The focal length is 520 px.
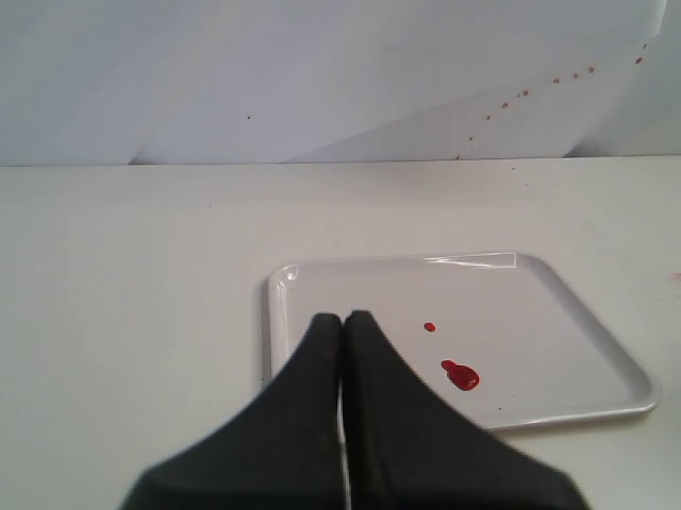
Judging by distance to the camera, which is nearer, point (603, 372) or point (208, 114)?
point (603, 372)

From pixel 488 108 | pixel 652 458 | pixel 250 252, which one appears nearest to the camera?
pixel 652 458

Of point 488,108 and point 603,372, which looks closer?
point 603,372

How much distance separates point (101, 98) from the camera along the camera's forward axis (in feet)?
2.007

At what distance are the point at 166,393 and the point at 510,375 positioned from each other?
0.234 m

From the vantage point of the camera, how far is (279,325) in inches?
15.89

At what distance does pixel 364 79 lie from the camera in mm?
632

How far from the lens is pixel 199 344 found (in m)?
0.390

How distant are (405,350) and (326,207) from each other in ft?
0.771

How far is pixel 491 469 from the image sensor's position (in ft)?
0.204

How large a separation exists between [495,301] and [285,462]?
0.400 meters

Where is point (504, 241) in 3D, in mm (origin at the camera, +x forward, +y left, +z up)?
(525, -166, -10)

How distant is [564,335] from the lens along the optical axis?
40.3 cm

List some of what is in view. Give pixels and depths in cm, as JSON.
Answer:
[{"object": "tray", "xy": [553, 320], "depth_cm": 41.8}]

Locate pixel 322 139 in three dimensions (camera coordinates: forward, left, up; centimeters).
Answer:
(67.2, 2.0, 11.8)

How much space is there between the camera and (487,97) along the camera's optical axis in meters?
0.667

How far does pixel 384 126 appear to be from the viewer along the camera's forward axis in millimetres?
672

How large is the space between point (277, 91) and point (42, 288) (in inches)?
13.14
